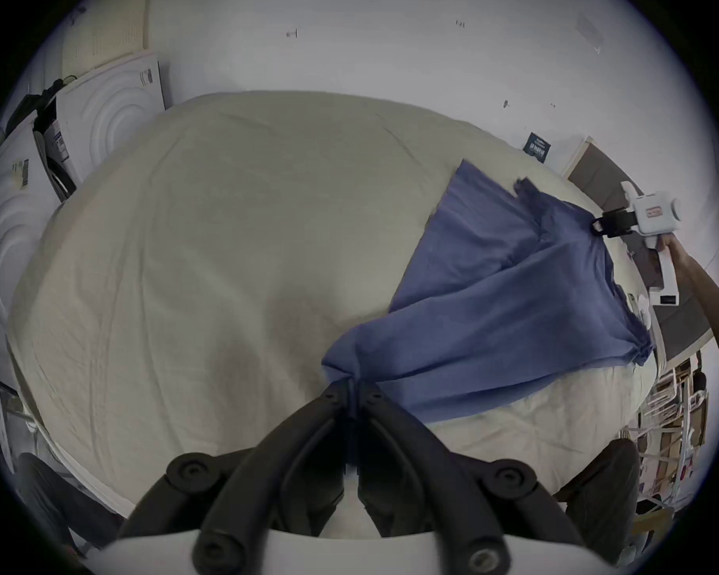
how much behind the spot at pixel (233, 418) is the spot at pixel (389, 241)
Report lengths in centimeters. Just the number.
9.7
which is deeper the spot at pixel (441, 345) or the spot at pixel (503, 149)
spot at pixel (503, 149)
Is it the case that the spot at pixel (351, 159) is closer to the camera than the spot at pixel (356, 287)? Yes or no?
No.
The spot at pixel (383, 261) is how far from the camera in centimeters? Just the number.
19.6
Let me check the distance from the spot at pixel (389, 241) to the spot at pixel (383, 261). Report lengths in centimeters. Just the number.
2.7
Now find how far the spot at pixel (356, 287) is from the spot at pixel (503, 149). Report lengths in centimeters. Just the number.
86.5
